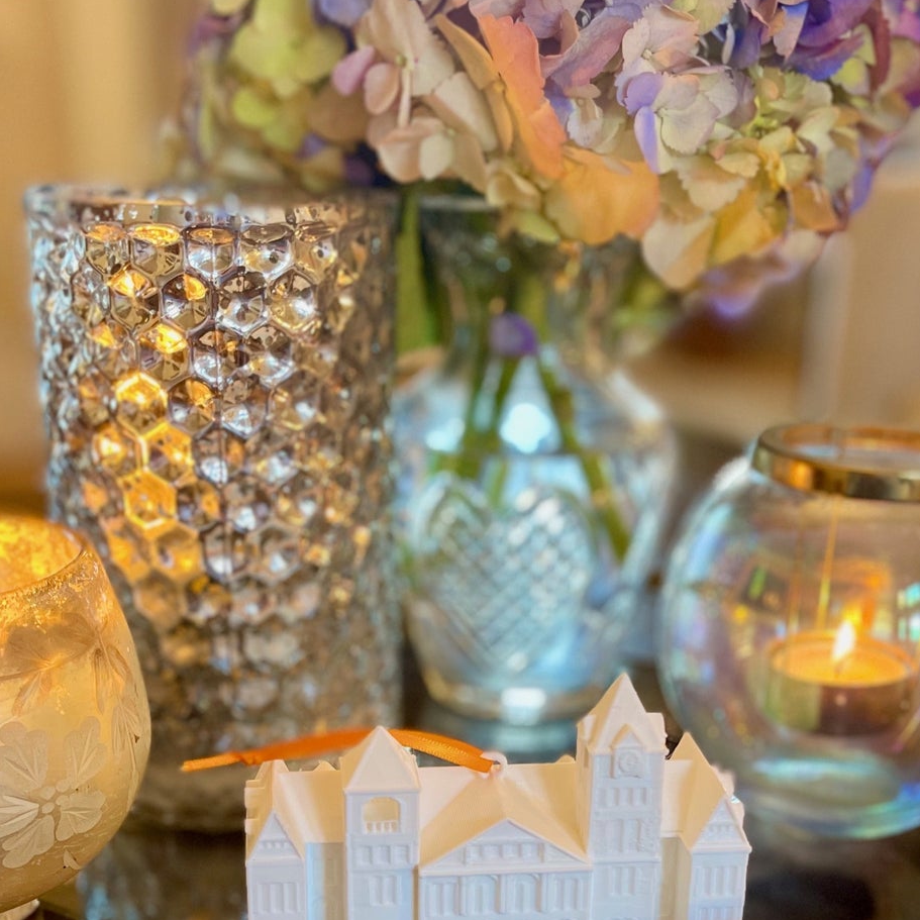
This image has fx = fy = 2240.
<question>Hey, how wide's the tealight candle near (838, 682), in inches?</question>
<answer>Best guess: 1.4 in.</answer>
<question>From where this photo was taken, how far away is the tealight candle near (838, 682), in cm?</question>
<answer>That's 54.7 cm.</answer>
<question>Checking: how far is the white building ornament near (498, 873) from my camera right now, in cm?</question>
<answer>46.2 cm, roughly.</answer>
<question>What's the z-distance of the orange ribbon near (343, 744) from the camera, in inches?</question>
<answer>I'd estimate 20.3 in.</answer>
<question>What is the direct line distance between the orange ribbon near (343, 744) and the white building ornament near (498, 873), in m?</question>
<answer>The distance is about 0.068 m.</answer>
